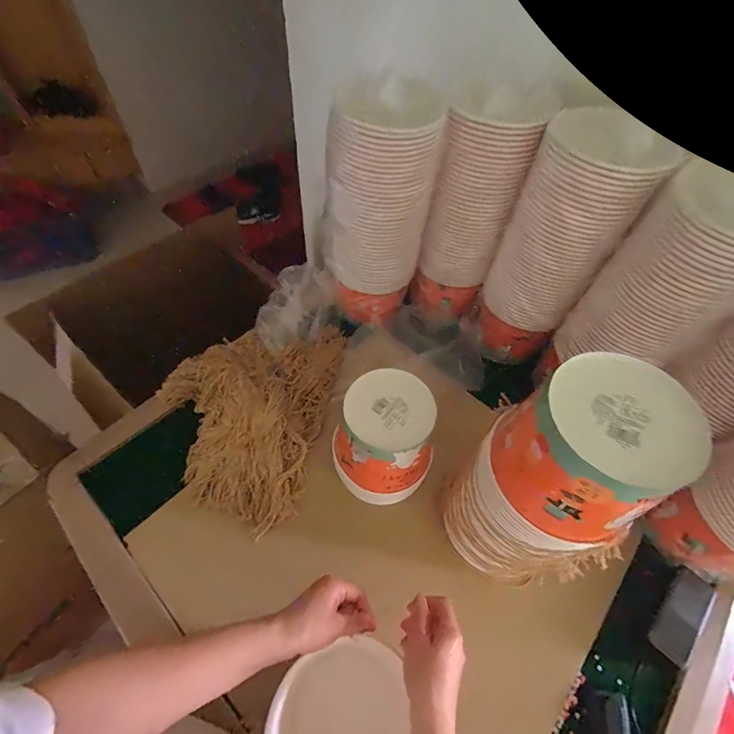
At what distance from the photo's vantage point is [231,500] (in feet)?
2.041

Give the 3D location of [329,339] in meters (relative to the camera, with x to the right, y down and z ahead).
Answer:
(-0.076, -0.055, 0.804)

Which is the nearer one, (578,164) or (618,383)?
(618,383)

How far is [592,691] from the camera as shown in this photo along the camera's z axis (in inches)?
20.55

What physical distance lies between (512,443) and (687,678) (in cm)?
46.8

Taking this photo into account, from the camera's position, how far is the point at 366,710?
0.483 m

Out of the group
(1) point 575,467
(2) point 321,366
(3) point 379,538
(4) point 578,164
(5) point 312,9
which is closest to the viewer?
(1) point 575,467

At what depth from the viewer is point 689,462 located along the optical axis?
0.315m

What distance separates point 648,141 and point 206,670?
785 millimetres

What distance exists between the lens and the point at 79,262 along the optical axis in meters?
0.950

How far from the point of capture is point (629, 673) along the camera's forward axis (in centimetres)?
53.0

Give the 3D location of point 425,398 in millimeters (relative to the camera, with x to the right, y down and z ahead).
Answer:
(83, 44, 557)

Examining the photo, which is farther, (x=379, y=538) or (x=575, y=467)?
(x=379, y=538)

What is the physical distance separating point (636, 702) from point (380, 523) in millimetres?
400

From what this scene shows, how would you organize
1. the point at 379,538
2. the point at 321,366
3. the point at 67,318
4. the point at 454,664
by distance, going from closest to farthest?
the point at 454,664, the point at 379,538, the point at 321,366, the point at 67,318

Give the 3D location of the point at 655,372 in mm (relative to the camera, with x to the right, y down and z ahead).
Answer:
(261, 5, 355)

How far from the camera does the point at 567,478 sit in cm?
33.8

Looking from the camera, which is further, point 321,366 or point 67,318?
point 67,318

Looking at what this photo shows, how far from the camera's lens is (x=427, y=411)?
54.3cm

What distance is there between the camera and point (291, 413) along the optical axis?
0.688 meters

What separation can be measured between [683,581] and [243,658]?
611 millimetres

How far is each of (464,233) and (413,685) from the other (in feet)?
2.007

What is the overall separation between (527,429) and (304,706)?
0.447 meters
